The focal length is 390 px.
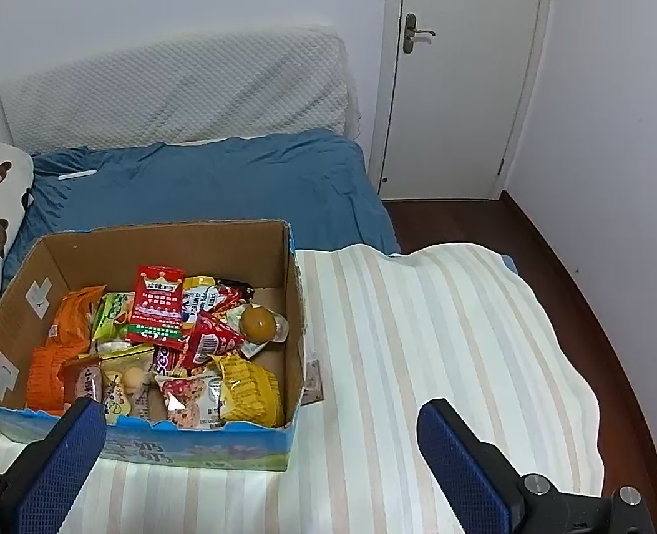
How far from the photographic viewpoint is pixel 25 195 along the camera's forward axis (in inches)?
41.56

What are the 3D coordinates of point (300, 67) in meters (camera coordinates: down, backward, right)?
(-0.816, -1.419, -0.085)

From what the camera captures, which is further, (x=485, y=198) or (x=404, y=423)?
(x=485, y=198)

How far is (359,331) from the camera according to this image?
42.9 cm

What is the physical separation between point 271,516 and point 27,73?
1.766 meters

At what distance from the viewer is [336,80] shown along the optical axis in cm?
148.7

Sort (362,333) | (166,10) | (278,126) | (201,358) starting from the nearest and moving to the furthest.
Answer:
(201,358)
(362,333)
(166,10)
(278,126)

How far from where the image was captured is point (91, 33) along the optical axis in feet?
3.683

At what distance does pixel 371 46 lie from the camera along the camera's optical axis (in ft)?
4.865

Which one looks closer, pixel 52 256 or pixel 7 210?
pixel 52 256

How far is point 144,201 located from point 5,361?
95.9cm

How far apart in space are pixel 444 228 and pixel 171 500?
188.0 centimetres

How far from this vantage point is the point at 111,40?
1.175m

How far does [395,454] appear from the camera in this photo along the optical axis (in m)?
0.329

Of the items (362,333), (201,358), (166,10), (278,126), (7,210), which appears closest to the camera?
(201,358)

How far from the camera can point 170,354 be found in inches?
14.23

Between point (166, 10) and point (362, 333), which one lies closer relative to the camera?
point (362, 333)

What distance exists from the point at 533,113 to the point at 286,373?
209.2cm

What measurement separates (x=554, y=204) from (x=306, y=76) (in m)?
1.420

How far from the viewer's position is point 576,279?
67.23 inches

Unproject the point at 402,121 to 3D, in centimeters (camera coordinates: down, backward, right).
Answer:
(-71.0, -178.5, 38.1)

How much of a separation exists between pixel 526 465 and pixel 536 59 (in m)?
2.041

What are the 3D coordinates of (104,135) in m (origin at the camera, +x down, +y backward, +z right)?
(-0.584, -1.372, -0.927)
